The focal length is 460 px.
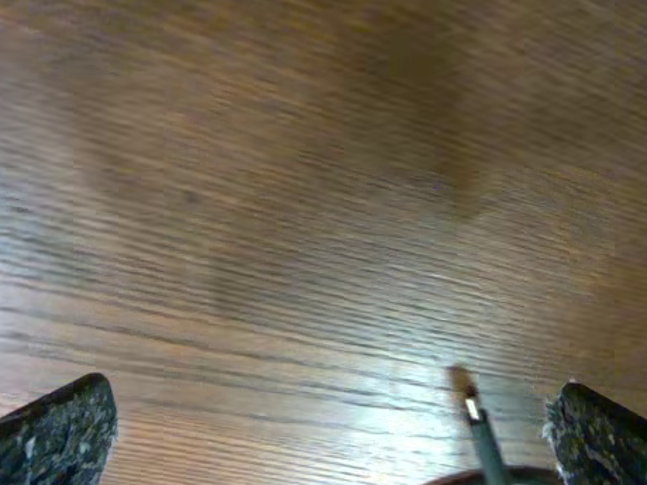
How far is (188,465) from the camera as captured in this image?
14.0 cm

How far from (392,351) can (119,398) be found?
77 millimetres

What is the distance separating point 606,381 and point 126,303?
145 millimetres

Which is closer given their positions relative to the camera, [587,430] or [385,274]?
[587,430]

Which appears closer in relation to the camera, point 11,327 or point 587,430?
point 587,430

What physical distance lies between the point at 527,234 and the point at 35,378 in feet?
0.449

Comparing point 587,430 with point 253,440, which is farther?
point 253,440

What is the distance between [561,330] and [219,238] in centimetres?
10.2

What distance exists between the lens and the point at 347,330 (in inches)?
4.97

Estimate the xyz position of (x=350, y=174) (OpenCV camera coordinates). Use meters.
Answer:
(0.007, -0.016, 0.110)

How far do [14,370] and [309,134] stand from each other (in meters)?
0.099

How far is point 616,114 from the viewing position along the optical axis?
110mm

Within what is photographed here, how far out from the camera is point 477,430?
0.143m

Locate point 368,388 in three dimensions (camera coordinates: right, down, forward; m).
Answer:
(0.013, 0.043, 0.134)

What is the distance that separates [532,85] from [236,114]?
0.070m

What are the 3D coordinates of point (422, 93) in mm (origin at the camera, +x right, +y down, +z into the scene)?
(23, -34, 104)

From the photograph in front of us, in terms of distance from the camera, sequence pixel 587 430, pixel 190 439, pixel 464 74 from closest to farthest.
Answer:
pixel 587 430, pixel 464 74, pixel 190 439

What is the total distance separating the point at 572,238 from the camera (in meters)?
0.121

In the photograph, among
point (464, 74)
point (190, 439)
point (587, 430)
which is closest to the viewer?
point (587, 430)

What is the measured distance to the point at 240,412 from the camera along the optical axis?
0.134m

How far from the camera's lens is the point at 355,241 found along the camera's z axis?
0.117 meters

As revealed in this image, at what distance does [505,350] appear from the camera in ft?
0.437

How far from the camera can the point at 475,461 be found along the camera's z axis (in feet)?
0.490
